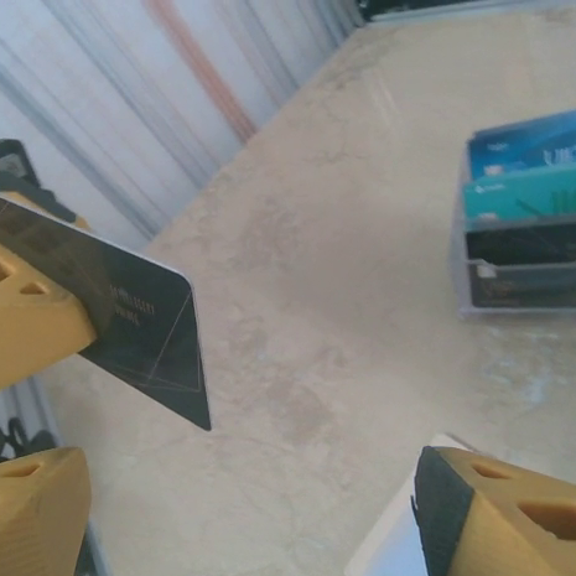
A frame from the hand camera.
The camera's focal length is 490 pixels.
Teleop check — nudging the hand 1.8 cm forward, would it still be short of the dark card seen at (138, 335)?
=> yes
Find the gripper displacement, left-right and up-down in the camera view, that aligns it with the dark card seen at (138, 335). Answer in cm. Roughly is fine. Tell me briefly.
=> 3 cm left and 1 cm up in the tool frame.
